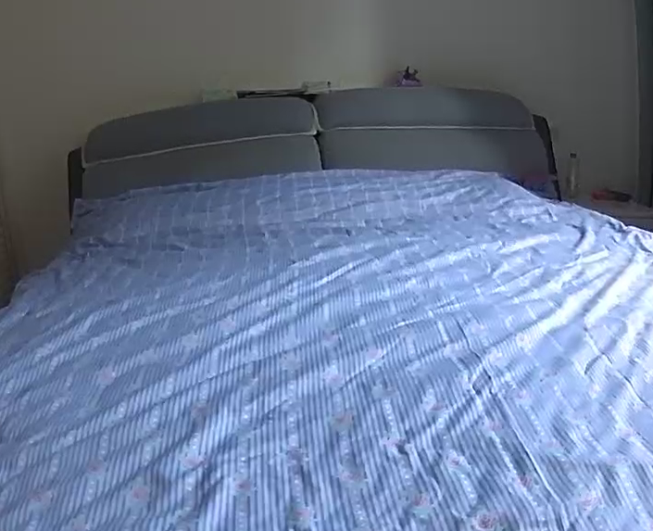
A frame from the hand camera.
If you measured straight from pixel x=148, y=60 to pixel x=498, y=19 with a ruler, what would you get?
5.0 ft
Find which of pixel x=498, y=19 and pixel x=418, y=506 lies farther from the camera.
pixel x=498, y=19
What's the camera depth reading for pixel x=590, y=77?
7.9 ft
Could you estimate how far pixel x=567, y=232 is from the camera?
4.7 ft
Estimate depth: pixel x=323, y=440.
1.8 ft
